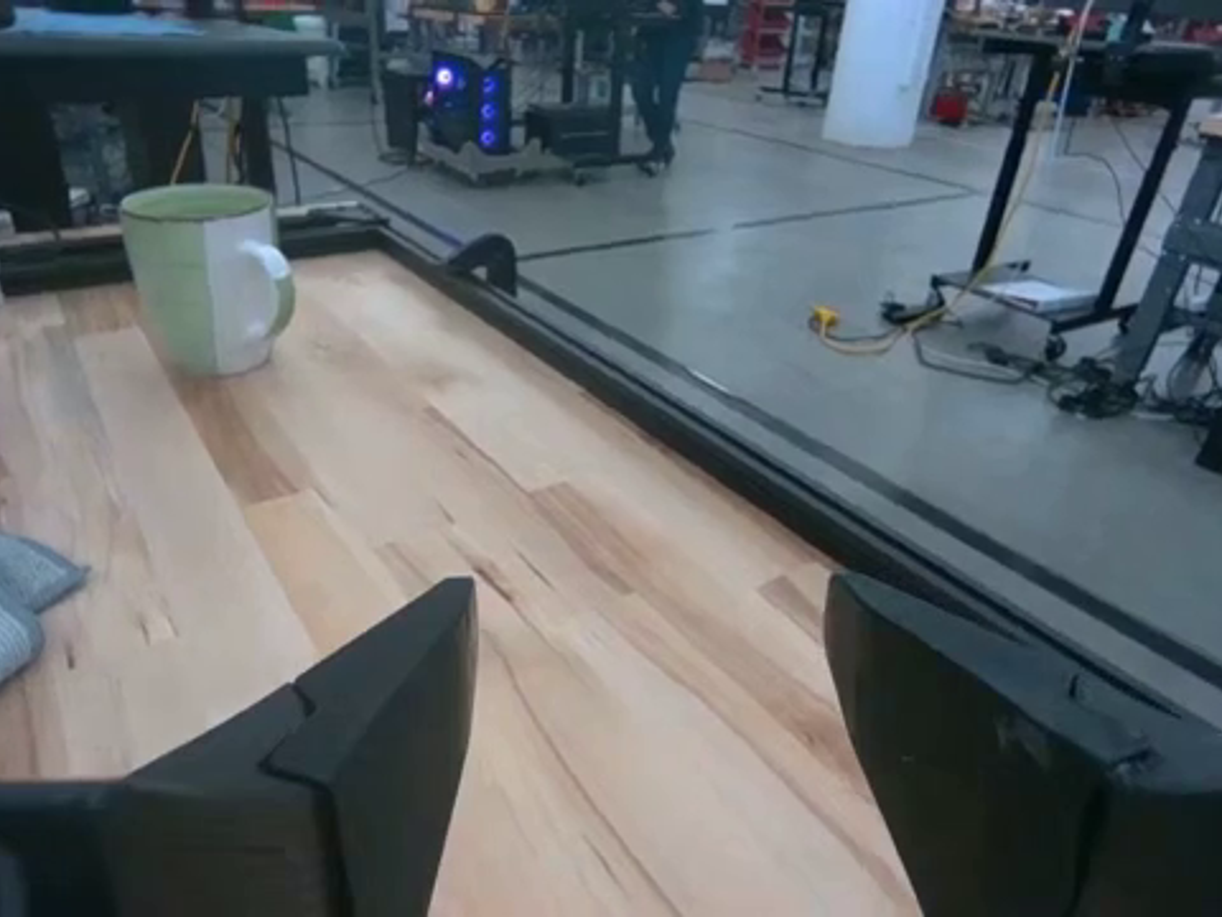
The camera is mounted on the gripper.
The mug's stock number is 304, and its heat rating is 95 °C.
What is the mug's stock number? The mug's stock number is 304.
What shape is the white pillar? The white pillar is cylindrical.
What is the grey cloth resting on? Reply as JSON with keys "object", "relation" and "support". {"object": "grey cloth", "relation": "on", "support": "wooden tabletop"}
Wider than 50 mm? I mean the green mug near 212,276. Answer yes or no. yes
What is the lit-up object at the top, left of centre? It is a black computer tower with glowing blue-purple lights.
